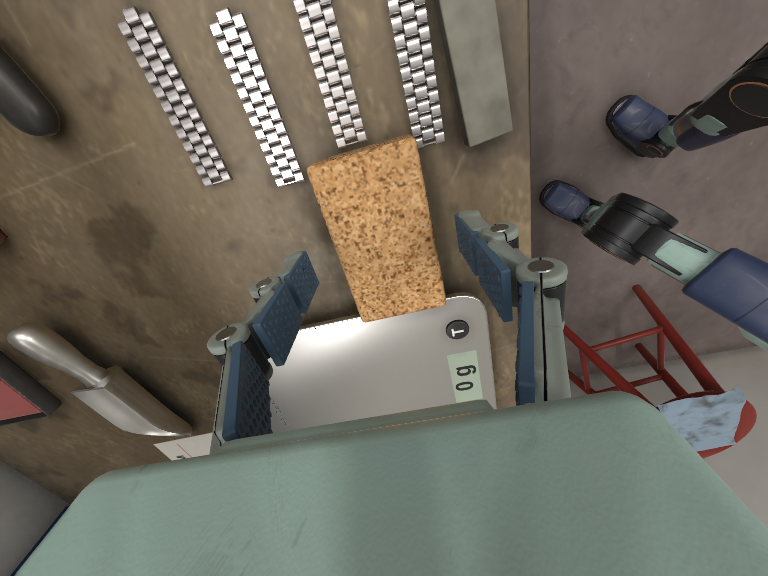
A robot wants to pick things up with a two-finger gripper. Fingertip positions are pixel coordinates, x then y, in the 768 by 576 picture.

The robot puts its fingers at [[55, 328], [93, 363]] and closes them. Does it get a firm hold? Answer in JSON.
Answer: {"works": false, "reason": "too_narrow"}

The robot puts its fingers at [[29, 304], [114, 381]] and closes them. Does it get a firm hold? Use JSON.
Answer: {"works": true}

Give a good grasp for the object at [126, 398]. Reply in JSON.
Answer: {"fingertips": [[72, 378], [175, 391]]}

